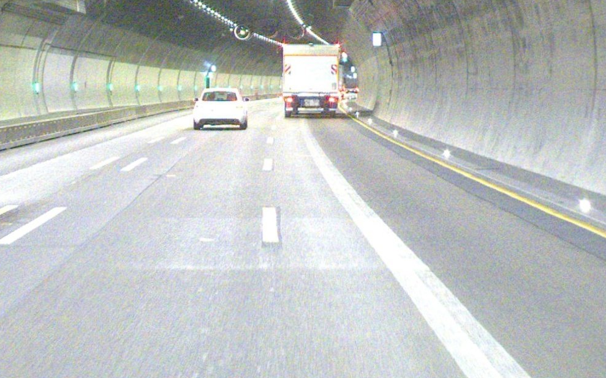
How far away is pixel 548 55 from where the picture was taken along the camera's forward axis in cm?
3779

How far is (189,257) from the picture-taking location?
1838 cm

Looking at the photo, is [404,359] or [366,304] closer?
[404,359]

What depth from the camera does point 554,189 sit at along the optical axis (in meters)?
28.9

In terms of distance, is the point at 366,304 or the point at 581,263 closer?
the point at 366,304

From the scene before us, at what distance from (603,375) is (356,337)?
2.06m

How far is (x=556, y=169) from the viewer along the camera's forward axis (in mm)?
33975

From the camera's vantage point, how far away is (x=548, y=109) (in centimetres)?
3743

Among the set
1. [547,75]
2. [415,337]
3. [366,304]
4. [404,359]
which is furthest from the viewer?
[547,75]

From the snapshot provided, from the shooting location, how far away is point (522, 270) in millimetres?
17244

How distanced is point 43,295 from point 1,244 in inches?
184

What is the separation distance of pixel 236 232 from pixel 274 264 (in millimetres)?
3913

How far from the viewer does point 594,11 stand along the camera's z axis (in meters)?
31.4

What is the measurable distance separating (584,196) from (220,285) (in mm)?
11977

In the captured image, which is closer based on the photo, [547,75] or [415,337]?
[415,337]

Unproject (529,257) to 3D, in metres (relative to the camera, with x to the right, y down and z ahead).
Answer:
(2.00, 0.60, 18.53)

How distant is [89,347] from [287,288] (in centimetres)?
374

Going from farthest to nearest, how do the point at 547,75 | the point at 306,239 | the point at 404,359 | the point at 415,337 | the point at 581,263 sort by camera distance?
the point at 547,75 > the point at 306,239 > the point at 581,263 > the point at 415,337 > the point at 404,359

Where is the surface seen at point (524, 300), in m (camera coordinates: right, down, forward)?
(1.58, 0.78, 14.91)

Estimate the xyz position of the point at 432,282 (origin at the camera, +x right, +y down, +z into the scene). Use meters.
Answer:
(0.99, 0.72, 16.19)

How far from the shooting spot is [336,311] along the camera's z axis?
1421 cm

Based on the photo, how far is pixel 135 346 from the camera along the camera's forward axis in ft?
39.9

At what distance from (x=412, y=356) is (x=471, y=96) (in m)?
41.8
